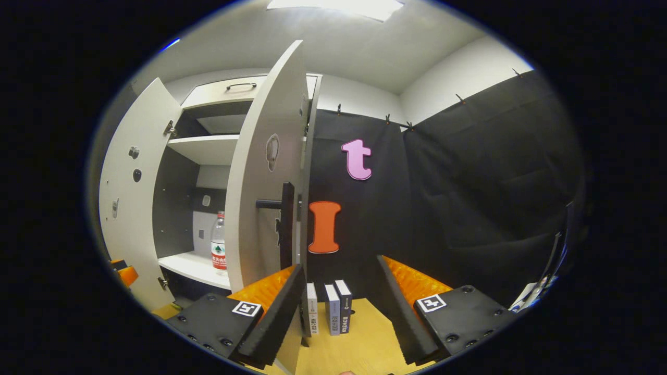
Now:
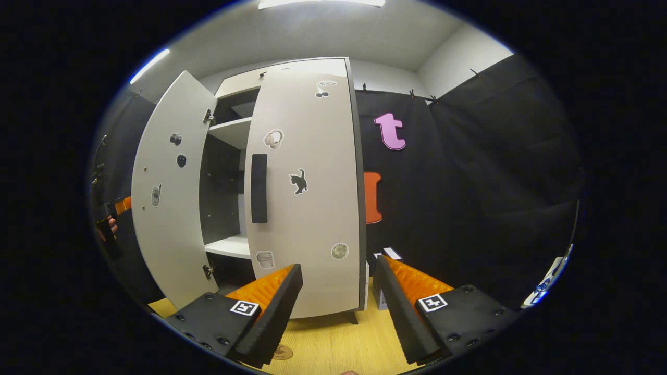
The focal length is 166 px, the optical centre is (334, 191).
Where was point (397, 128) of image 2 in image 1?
[364, 156]
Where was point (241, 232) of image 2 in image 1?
[195, 249]
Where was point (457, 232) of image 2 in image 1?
[418, 264]
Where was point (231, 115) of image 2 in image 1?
[195, 128]
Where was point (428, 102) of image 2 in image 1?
[403, 129]
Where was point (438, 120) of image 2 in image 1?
[410, 149]
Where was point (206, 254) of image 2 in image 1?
[160, 267]
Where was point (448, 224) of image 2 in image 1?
[408, 257]
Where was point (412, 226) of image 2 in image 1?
[369, 258]
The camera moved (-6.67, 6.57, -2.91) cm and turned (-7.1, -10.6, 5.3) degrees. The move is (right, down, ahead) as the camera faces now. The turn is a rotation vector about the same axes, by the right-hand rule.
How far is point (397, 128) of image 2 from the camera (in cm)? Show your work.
Same point in image 1: (364, 156)
Lens distortion: too large to triangulate
Estimated depth ≈ 93.8 cm
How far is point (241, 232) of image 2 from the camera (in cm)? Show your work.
Same point in image 1: (195, 249)
Lens distortion: too large to triangulate
Estimated depth ≈ 69.9 cm
